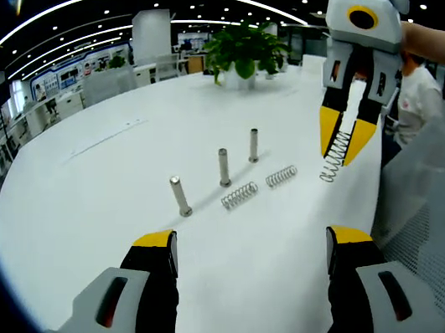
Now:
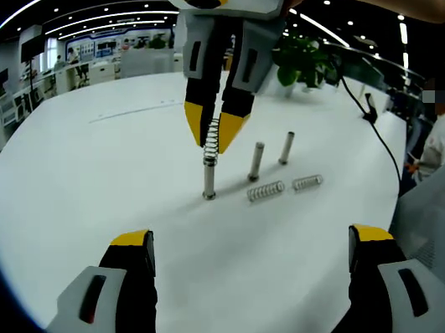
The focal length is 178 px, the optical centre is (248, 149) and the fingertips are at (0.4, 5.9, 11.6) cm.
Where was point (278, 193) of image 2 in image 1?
[252, 194]
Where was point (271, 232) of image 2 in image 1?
[252, 235]
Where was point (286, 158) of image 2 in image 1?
[255, 155]
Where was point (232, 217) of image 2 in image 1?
[212, 229]
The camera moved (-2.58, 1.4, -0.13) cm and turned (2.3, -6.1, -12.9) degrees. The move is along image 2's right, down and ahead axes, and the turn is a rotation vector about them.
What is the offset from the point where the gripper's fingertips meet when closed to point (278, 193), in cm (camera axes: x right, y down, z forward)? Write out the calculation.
Match in image 1: (252, 194)
Lens distortion: small
Corrected for the turn = (252, 194) rotated by (-2.3, 6.1, 12.9) degrees = (260, 204)
Shift in x = 260 - 278 = -18 px
Pixels from centre = 260 - 248 = 12 px
Depth = (focal length × move right - pixels from centre × move ahead) / shift = (178 × (-2.58) - 12 × (-0.13)) / (-18) = (-459.24 - (-1.56)) / (-18) = -457.68 / (-18) = 25.4 cm
Right of the camera ≈ 4.3 cm
Down from the camera ≈ 6.6 cm
Offset = (right, down, depth) - fingertips = (4.3, 6.6, 25.4) - (0.4, 5.9, 11.6) = (3.9, 0.7, 13.8) cm
Would closing now pinch that exact spot? no
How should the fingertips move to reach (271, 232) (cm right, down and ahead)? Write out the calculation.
Match in image 1: (252, 235)
Lens distortion: too large to triangulate
Depth by eye ≈ 18.9 cm
Right of the camera ≈ 2.7 cm
Down from the camera ≈ 9.6 cm
Offset = (right, down, depth) - fingertips = (2.7, 9.6, 18.9) - (0.4, 5.9, 11.6) = (2.3, 3.7, 7.3) cm
Would closing now pinch that exact spot? no
